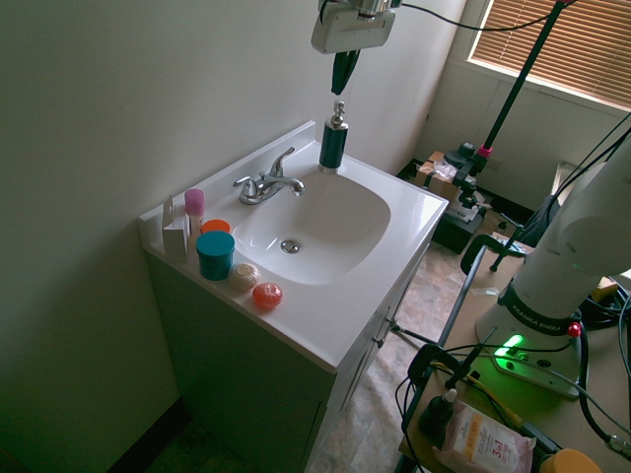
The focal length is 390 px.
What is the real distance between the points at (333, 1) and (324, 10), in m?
0.021
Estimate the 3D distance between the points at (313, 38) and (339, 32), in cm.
5.1
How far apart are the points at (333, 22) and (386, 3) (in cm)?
11.7
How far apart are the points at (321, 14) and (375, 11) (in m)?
0.104
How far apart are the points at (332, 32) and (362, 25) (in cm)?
8.4
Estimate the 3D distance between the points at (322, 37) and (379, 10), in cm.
11.8
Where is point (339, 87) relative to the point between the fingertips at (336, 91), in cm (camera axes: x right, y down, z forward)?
0.5, -0.1, -2.1
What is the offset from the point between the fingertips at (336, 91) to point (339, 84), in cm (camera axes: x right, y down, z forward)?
0.5, -0.5, -2.6
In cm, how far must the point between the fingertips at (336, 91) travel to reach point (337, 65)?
6.0
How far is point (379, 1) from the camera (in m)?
0.703
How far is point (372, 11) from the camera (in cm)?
71.1
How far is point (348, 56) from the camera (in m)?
0.794
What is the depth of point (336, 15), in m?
0.690
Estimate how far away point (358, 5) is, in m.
0.703
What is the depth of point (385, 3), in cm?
72.3
